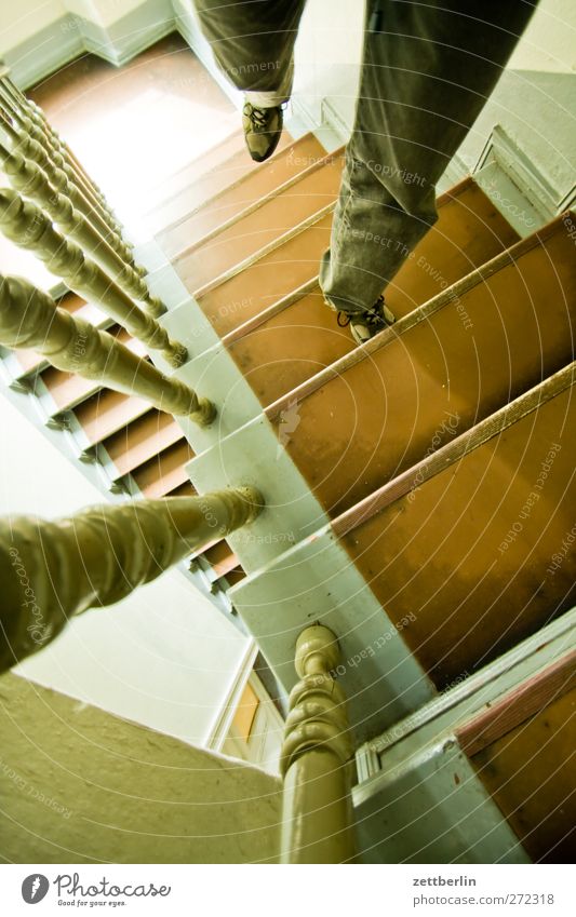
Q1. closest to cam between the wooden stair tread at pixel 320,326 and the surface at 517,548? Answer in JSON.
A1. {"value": "surface at 517,548"}

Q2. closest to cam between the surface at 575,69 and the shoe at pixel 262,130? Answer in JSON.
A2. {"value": "surface at 575,69"}

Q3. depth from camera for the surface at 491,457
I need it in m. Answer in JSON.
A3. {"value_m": 1.176}

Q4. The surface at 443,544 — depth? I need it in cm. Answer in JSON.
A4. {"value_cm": 120.2}

